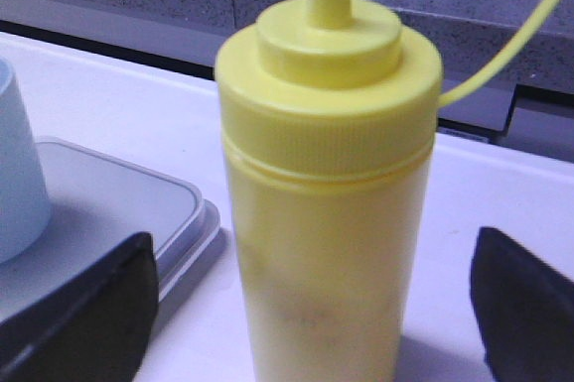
Q: Setting something down next to the bottle at (330, 86) but not between the bottle at (330, 86) and the cup, which side of the bottle at (330, 86) should it go, right or left?
A: right
Q: If the photo is rotated 90 degrees clockwise, which ends up farther right: the cup or the bottle at (330, 86)?
A: the bottle
Q: Which way should the camera pan to bring the cup to the middle of the frame: right or left?
A: left
Q: With two side-by-side cameras at this spot, which would have the smaller pixel offset between views: the bottle at (330, 86) or the cup?
A: the cup
